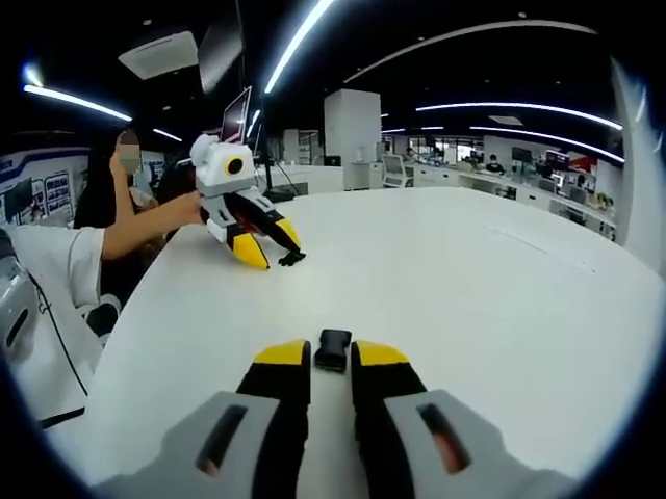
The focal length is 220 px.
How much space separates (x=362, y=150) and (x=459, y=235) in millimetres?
4757

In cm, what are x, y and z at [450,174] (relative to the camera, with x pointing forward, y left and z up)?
(243.3, -153.1, 96.8)

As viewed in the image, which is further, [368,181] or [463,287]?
[368,181]

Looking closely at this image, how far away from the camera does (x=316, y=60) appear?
286.7 cm

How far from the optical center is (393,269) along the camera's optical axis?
22.7cm

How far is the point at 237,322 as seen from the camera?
157 millimetres

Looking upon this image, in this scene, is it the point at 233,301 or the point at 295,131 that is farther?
the point at 295,131

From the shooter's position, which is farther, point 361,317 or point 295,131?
point 295,131

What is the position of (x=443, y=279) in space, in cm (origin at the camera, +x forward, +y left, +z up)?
(20.2, -11.4, -3.1)

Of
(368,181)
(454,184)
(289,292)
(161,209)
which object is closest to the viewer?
(289,292)

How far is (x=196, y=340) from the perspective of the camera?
0.14 m

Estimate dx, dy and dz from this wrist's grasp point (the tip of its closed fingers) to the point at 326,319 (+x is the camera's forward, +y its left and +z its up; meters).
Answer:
(0.034, 0.016, 0.001)

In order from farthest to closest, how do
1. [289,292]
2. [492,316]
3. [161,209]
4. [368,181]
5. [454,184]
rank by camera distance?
[368,181]
[454,184]
[161,209]
[289,292]
[492,316]

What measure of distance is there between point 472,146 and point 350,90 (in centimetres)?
331.1

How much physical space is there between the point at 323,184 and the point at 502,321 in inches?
82.72

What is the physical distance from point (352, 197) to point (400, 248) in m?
0.38

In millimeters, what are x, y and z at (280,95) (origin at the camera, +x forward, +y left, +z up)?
(4251, 1254, 3727)

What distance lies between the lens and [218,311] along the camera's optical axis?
0.555 feet

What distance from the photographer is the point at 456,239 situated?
29.7 cm

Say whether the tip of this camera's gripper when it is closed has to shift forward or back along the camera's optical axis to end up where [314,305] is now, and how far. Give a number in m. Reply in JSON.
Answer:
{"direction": "forward", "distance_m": 0.051}

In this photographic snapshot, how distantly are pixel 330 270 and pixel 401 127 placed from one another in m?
6.20

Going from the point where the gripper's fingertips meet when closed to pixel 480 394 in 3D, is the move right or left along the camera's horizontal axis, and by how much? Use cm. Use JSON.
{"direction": "right", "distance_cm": 7.4}

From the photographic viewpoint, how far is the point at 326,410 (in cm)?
9.0

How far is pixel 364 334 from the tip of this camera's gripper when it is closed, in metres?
0.02

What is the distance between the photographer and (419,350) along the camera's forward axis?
0.12 meters

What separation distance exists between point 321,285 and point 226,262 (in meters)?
0.14

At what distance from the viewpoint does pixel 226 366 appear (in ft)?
0.38
